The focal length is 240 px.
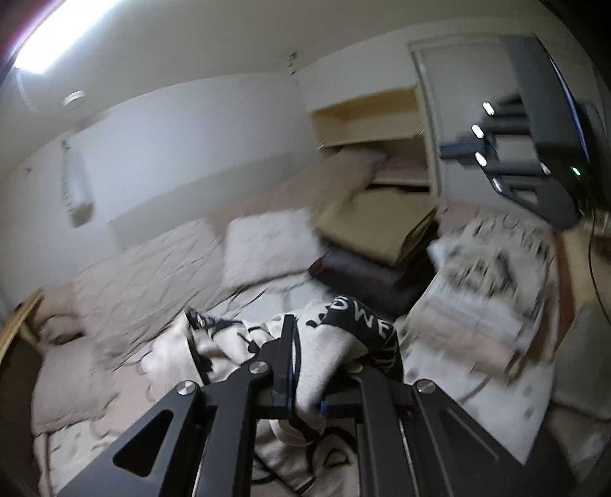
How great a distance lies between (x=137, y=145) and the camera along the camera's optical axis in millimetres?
843

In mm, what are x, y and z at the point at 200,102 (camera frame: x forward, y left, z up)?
(971, 561, 868)

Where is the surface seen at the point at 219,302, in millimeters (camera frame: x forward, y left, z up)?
(792, 299, -143)

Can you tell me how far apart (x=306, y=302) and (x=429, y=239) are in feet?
1.271

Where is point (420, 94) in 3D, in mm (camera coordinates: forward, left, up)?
(795, -552, 790)

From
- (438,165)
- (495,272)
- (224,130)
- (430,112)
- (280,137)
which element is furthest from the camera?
(280,137)

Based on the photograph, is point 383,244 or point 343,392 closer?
point 343,392

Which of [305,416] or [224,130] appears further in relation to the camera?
[224,130]

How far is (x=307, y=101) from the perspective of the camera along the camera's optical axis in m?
1.333

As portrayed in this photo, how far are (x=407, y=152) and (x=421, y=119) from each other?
44.3cm

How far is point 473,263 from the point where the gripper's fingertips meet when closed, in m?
0.344

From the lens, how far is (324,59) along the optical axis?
1047 millimetres

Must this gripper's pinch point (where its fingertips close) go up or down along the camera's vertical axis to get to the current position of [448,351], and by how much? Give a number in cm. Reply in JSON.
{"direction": "down", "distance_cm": 13.9}

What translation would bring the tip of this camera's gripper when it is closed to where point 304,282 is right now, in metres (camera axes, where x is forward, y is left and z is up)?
(0.649, -0.002, -0.032)

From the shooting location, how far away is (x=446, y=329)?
350 millimetres

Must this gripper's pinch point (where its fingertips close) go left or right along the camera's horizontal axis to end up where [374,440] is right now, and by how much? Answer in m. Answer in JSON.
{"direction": "right", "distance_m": 0.018}

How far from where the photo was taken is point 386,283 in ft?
1.581

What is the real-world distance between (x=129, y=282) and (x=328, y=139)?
1.477 m

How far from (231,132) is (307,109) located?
0.589 meters

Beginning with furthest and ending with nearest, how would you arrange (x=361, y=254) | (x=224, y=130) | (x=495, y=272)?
(x=224, y=130), (x=361, y=254), (x=495, y=272)

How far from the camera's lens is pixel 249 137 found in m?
1.209

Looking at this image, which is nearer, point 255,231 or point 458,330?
point 458,330

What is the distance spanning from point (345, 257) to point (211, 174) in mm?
937

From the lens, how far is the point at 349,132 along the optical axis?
1.569 meters

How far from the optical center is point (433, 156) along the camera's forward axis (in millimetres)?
946

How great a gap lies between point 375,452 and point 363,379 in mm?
31

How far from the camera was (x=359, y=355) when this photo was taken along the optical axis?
84 millimetres
